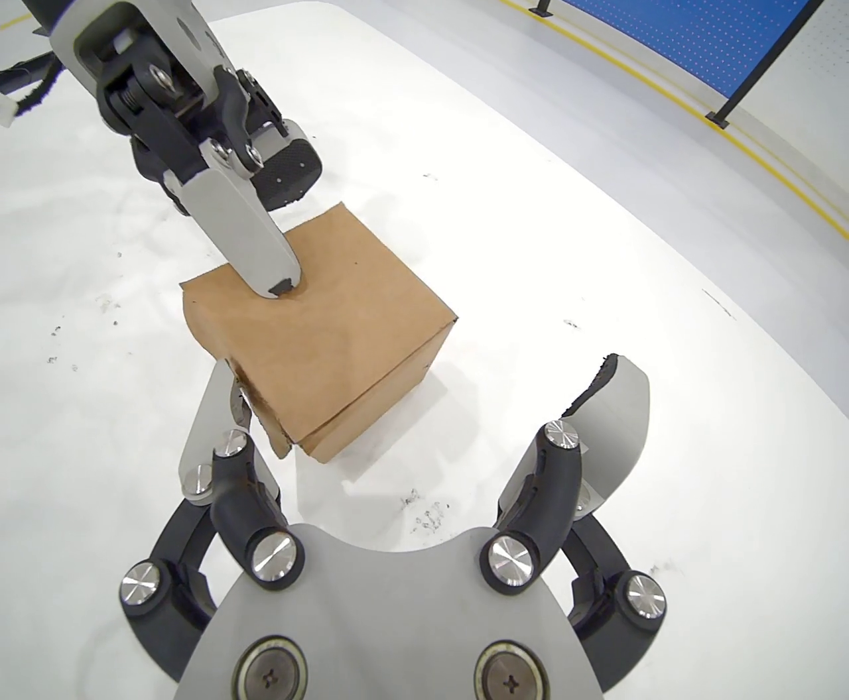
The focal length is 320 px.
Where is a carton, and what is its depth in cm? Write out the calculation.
Position in the image: (317, 332)
Edges: (242, 382), (406, 265)
Span in pixels = sqrt((406 - 242)^2 + (382 - 265)^2) = 201 px
True span: about 7.9 cm
Distance = focal length * true span / span in pixels = 320 * 7.9 / 201 = 12.6 cm
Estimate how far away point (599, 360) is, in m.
0.22
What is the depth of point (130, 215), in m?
0.24
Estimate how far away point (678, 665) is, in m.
0.15
